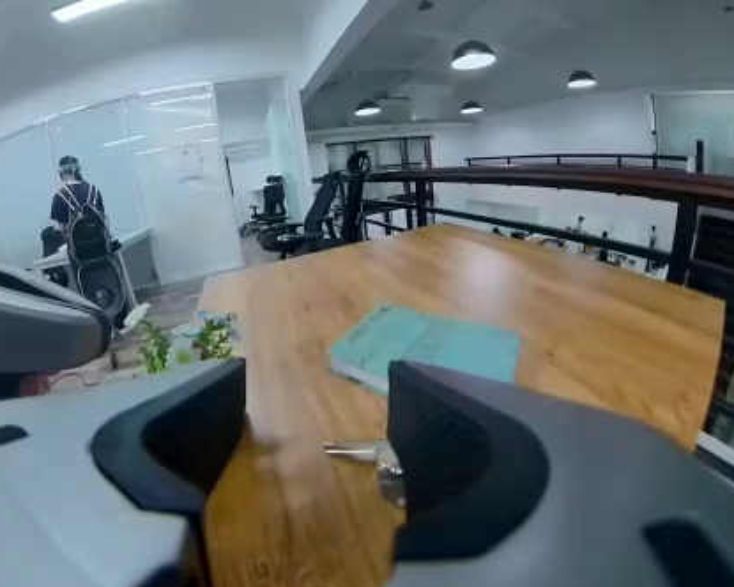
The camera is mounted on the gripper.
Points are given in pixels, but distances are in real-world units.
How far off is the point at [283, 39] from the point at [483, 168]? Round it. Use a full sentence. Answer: The direct distance between the point at [483, 168] and the point at [283, 39] works out to 3.0 m.
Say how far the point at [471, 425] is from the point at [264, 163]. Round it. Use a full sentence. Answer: The distance separating the point at [471, 425] and the point at [264, 163] is roughly 4.7 m.
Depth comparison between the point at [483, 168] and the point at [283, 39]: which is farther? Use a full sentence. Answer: As for the point at [483, 168] and the point at [283, 39], the farther away is the point at [283, 39].
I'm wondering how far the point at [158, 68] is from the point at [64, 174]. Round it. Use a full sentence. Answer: The direct distance between the point at [64, 174] and the point at [158, 68] works out to 1.8 m.
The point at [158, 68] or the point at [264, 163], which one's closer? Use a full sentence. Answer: Weighing the point at [264, 163] against the point at [158, 68] for camera distance, the nearer is the point at [158, 68].
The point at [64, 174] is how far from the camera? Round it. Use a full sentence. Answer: From the viewpoint of this photo, the point at [64, 174] is 1.1 m away.
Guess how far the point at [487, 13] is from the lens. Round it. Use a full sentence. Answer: In camera coordinates, the point at [487, 13] has a depth of 2.5 m.
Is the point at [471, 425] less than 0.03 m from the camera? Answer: no
